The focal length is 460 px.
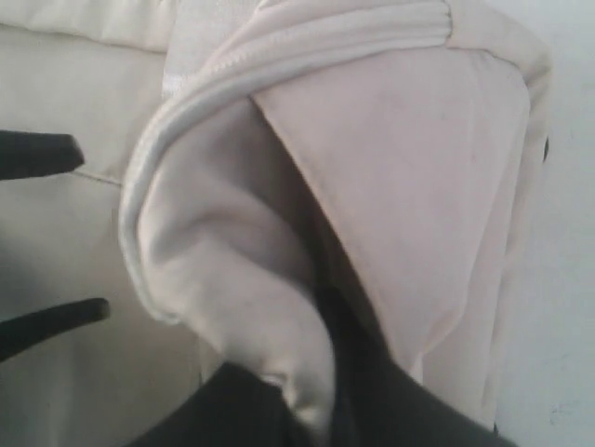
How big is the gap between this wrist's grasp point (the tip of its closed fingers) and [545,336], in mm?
151

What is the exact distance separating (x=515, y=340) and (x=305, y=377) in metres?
0.177

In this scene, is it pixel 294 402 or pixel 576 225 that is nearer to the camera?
pixel 294 402

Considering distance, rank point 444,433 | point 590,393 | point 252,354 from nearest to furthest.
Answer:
1. point 444,433
2. point 252,354
3. point 590,393

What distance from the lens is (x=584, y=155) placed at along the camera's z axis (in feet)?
0.737

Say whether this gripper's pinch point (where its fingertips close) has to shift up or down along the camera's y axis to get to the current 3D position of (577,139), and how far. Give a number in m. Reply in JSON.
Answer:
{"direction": "up", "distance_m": 0.066}

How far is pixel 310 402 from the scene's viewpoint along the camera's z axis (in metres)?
0.076

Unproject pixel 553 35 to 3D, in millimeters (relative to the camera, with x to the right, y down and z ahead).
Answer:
(135, -89, 242)

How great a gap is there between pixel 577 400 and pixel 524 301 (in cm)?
4.7

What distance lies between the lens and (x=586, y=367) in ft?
0.681

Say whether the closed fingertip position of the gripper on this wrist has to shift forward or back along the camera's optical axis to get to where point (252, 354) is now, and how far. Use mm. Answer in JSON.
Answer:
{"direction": "back", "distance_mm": 37}

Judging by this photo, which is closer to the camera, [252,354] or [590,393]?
[252,354]

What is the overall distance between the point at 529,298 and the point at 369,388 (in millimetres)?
178

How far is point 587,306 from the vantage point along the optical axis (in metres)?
0.212

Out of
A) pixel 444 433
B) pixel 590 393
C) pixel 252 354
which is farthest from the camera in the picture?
pixel 590 393

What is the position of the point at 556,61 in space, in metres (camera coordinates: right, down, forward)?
(0.134, -0.074, 0.238)

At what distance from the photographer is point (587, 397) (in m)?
0.205

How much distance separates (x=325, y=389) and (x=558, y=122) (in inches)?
8.44

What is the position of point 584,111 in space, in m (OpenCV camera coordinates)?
(0.142, -0.047, 0.229)

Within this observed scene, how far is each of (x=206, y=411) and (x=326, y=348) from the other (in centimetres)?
2.7

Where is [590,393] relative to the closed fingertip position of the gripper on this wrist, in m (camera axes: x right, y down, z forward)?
(0.129, 0.050, 0.085)

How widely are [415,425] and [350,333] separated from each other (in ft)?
0.100

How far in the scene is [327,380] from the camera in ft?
0.251

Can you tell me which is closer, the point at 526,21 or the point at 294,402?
the point at 294,402

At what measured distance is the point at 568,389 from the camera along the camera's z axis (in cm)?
20.8

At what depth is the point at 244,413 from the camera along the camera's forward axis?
68 millimetres

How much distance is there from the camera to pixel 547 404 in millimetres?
209
